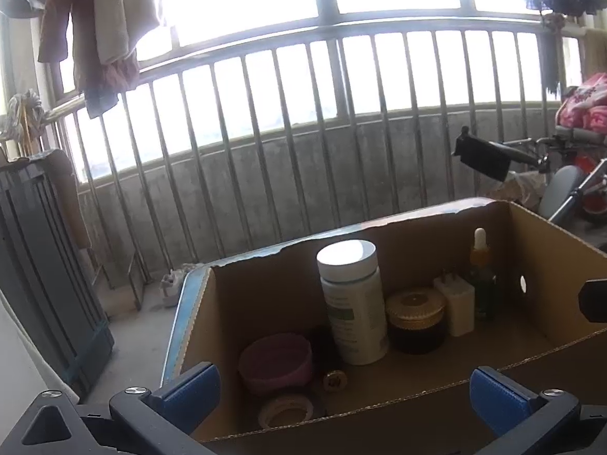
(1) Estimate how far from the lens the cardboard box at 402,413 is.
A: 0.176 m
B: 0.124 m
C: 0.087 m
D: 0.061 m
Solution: A: 0.176 m
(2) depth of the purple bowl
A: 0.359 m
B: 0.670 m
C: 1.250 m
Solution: A: 0.359 m
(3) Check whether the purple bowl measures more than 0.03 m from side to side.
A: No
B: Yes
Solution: B: Yes
